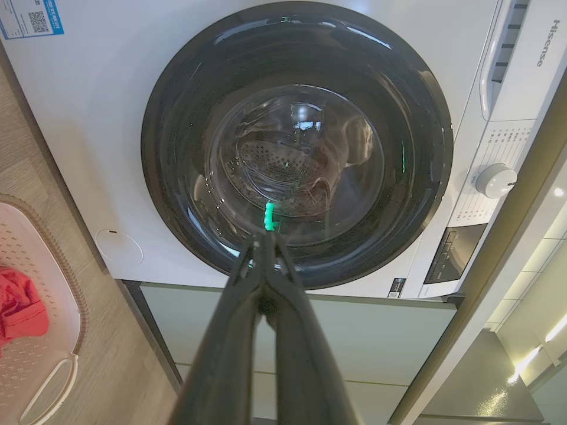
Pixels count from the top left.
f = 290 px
If I'm looking through this camera, how far away is the basket at pixel (45, 342)? Tell me briefly.

Depth: 43.7 cm.

If I'm looking through this camera, how far away is the spot at (42, 250)? Tell me briefly.

Depth: 39.5 cm.

If I'm looking through this camera, how far away is the spot at (484, 22)? Tell me briefly.

Depth: 34.0 cm.

If I'm looking through this camera, how far away is the spot at (145, 38)? Tell me briefly.

Depth: 38.3 cm.

